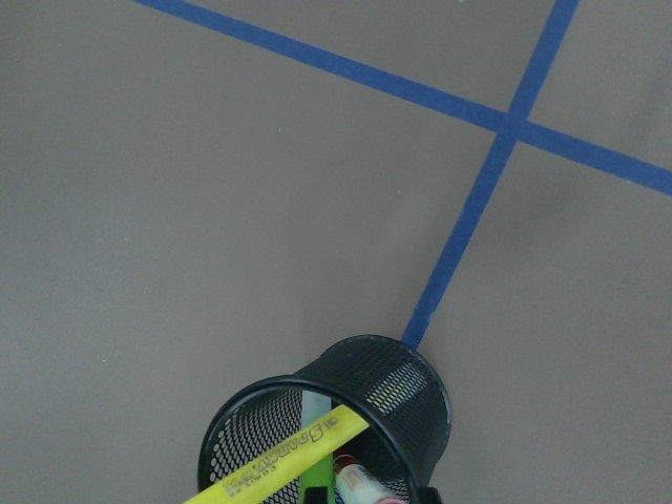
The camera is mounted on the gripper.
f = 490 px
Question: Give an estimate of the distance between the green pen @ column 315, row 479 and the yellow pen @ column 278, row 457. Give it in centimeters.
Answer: Somewhere around 2.0 centimeters.

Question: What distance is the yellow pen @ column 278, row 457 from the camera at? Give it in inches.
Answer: Roughly 8.0 inches.

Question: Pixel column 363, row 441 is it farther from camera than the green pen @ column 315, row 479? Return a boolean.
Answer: true

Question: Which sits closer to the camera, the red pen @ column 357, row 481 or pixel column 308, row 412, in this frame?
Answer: The red pen @ column 357, row 481 is in front.

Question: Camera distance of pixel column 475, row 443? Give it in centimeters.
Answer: The camera is 25.2 centimeters from pixel column 475, row 443.

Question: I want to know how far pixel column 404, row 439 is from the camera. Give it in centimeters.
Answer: I'd say 19.1 centimeters.

